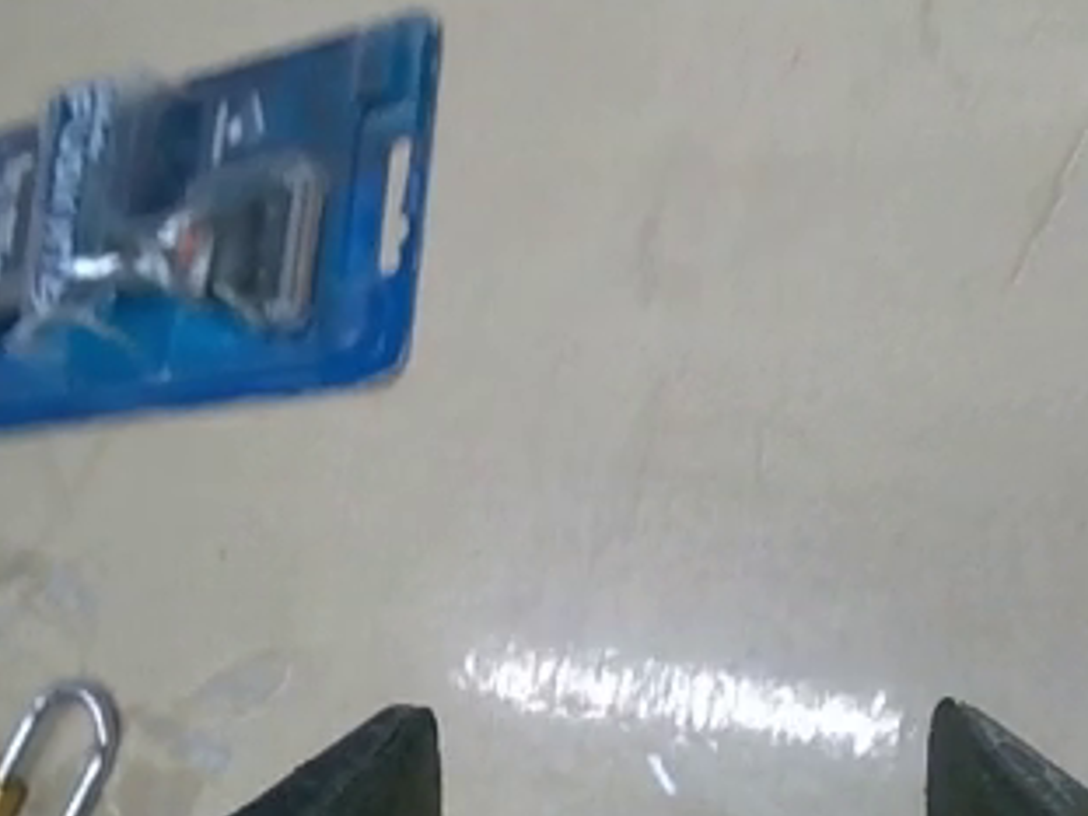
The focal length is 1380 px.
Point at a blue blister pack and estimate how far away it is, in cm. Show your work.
Position in the image: (183, 243)
Endpoints: (141, 77), (186, 403)
Span in pixels = √((186 − 141)² + (403 − 77)²) = 329 px
Physical span ≈ 9.1 cm
Distance from the camera = focal length × physical span ÷ span in pixels = 1380 × 9.1 ÷ 329 = 38.2 cm
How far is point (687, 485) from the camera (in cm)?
29.6
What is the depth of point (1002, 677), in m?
0.258
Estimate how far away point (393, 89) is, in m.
0.358
